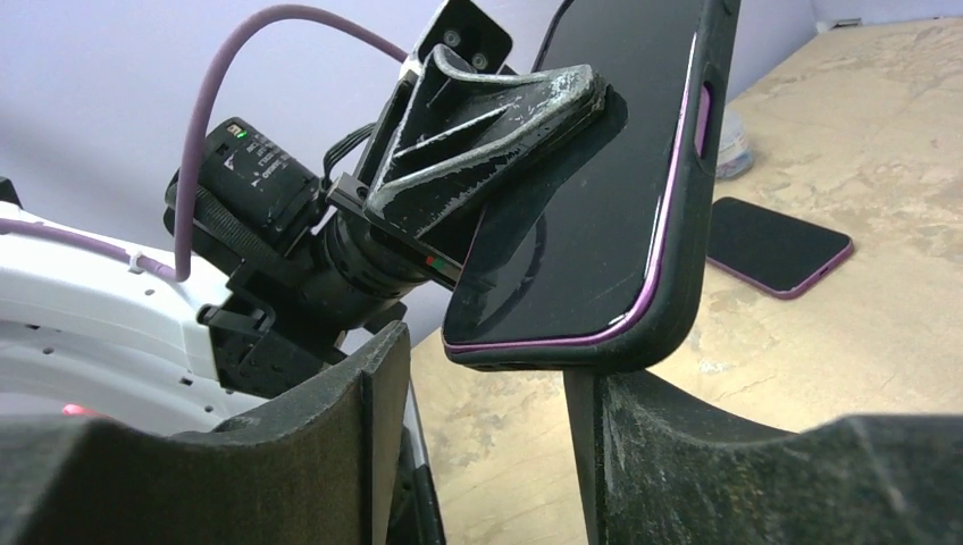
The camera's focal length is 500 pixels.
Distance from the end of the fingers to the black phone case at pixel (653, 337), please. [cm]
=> Around 7cm.
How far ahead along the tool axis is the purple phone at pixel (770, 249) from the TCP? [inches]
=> Around 8in.
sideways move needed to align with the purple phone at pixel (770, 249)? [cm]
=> Right: 23cm.
